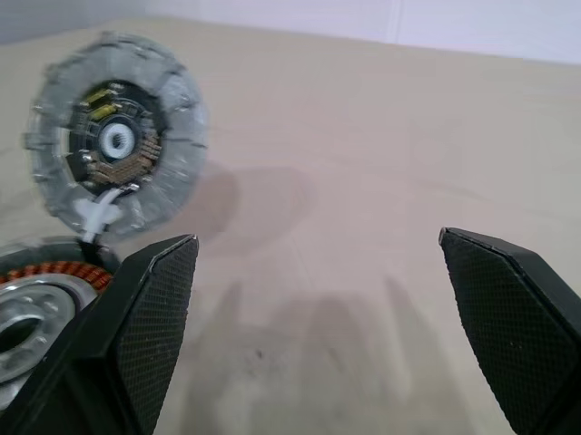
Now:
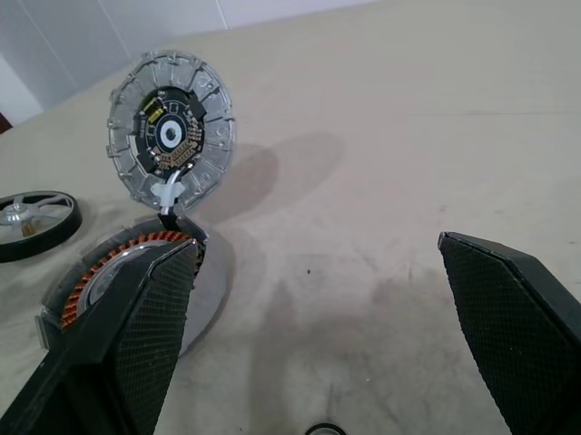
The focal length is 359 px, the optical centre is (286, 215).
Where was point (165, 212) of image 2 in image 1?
[88, 239]
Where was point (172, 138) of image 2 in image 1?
[119, 146]
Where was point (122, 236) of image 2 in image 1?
[19, 257]
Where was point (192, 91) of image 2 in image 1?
[158, 97]
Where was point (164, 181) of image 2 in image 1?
[95, 198]
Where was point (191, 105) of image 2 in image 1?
[153, 113]
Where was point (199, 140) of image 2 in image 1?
[154, 159]
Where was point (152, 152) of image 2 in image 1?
[89, 157]
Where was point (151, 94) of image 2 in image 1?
[102, 84]
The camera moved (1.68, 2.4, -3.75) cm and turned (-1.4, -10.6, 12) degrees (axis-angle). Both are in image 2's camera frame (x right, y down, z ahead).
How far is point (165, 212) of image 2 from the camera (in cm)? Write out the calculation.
In image 1: (88, 239)
Lens distortion: small
Without the rotation = (88, 239) rotated by (1.4, 10.6, -12) degrees = (175, 260)
Disparity in y = 260 − 212 = 48 px
Pixels from centre = 260 − 215 = 45 px
Depth = (focal length × move down − pixels from centre × move ahead) / disparity = (359 × 2.4 − 45 × (-3.75)) / 48 = (861.6 − (-168.75)) / 48 = 1030.35 / 48 = 21.5 cm
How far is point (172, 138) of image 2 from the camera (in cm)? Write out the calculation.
In image 1: (119, 146)
Lens distortion: small
Without the rotation = (119, 146) rotated by (1.4, 10.6, -12) degrees = (183, 169)
Disparity in y = 169 − 138 = 31 px
Pixels from centre = 169 − 215 = -46 px
Depth = (focal length × move down − pixels from centre × move ahead) / disparity = (359 × 2.4 − (-46) × (-3.75)) / 31 = (861.6 − 172.5) / 31 = 689.1 / 31 = 22.2 cm
